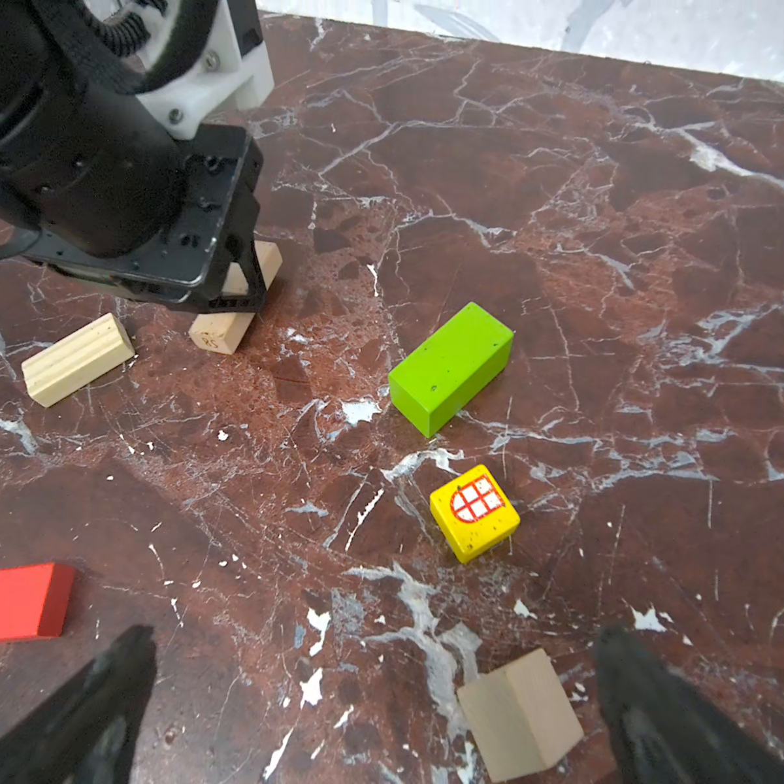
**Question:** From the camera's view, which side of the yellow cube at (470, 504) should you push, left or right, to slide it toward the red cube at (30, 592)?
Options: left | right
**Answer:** right

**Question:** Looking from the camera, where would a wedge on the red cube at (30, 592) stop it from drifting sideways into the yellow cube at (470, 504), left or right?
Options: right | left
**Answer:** right

